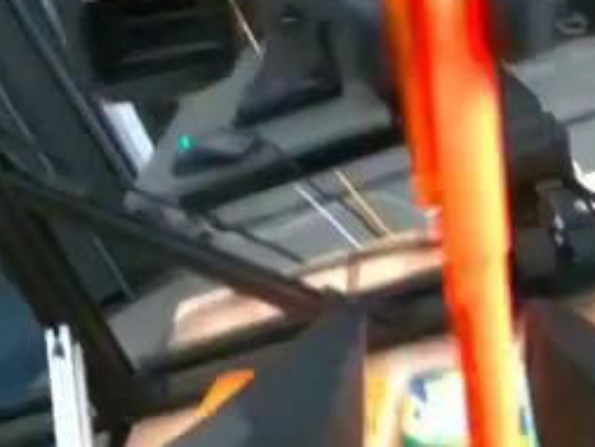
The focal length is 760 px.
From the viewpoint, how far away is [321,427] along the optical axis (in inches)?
2.71

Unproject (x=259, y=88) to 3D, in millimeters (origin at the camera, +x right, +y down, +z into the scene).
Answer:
(-51, -198, 1122)

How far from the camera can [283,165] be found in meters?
0.962

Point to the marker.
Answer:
[452,83]

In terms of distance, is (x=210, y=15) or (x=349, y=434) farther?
(x=210, y=15)

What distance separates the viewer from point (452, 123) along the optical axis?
0.115 meters

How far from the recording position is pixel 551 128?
53.6 centimetres

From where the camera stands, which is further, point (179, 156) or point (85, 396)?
point (179, 156)

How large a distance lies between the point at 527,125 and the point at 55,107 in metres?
3.052

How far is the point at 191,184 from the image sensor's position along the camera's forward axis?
3.174 feet

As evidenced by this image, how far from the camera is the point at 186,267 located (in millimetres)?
609

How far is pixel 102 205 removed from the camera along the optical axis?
0.593 metres

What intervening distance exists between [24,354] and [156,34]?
5.173ft

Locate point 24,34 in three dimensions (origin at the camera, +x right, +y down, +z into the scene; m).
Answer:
(-1.109, -0.782, 3.257)

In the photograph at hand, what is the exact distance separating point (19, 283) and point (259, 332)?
197 millimetres

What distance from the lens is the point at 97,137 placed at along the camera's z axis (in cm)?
343.2

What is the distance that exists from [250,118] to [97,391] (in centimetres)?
50.9

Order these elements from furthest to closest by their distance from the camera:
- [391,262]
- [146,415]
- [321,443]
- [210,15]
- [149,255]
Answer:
[391,262], [146,415], [149,255], [210,15], [321,443]
